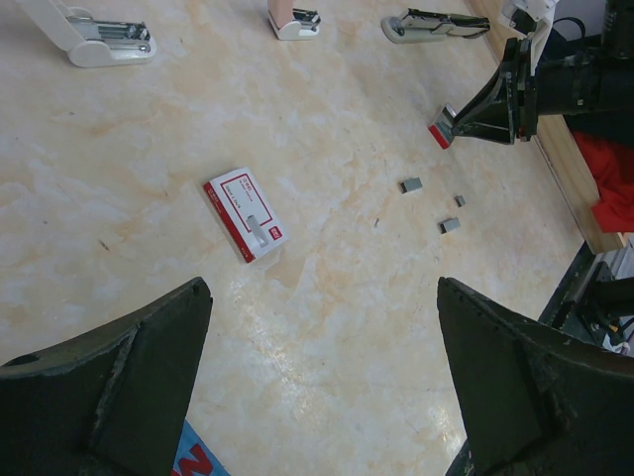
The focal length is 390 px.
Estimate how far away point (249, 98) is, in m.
0.348
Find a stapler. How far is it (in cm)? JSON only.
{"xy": [93, 44], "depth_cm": 25.5}
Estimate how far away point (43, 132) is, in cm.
24.2
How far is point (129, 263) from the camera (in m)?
0.251
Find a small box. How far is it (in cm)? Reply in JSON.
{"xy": [241, 203], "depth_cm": 29.8}
